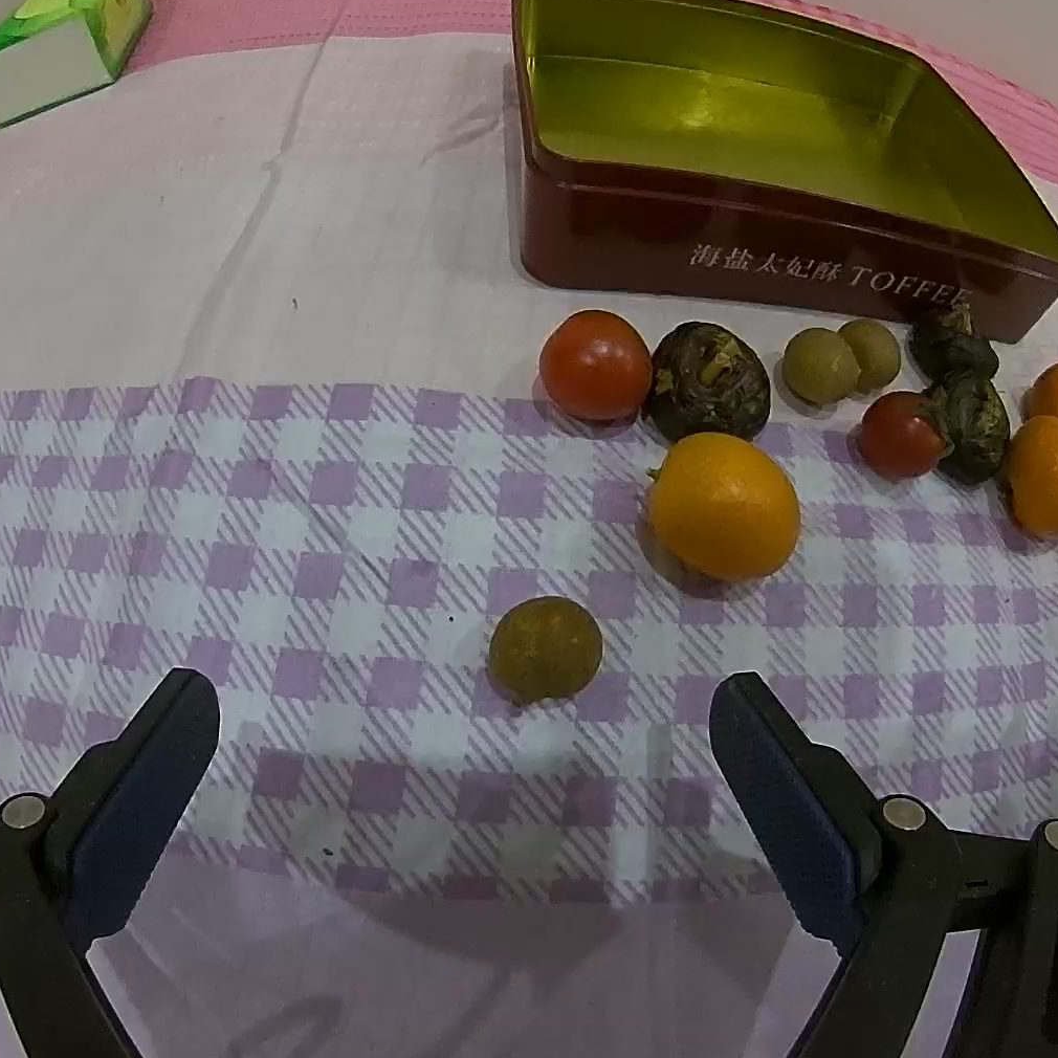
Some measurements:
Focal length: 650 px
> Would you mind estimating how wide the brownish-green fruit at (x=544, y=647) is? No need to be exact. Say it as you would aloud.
Three centimetres.
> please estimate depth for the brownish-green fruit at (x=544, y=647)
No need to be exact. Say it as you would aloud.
Fourteen centimetres.
